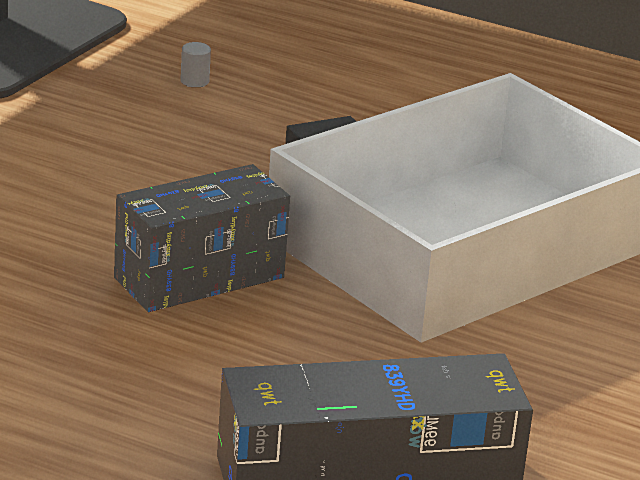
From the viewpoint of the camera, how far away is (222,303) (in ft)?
5.371

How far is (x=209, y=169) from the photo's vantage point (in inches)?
71.69

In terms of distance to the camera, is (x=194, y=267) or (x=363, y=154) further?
(x=363, y=154)

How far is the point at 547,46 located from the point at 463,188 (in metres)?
0.321

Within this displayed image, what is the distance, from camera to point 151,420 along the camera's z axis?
149.7cm

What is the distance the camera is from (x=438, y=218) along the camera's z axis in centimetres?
177.0

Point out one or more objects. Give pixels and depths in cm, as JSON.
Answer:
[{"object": "box", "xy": [200, 237], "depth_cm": 161.1}, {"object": "bin", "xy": [456, 191], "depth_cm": 181.3}]

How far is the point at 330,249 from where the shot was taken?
1665mm

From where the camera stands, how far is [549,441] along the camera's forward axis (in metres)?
1.510

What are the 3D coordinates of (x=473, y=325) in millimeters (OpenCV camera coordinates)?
(116, 64, 1636)

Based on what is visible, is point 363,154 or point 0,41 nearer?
point 363,154

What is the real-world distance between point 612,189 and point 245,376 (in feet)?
1.320

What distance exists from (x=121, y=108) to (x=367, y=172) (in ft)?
0.860

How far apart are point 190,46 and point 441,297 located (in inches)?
18.02

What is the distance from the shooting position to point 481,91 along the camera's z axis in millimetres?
1818

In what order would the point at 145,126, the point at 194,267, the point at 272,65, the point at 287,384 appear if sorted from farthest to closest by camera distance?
the point at 272,65, the point at 145,126, the point at 194,267, the point at 287,384

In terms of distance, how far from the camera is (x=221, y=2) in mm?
2122

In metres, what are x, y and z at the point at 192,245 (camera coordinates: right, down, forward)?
(-0.095, 0.004, 1.610)
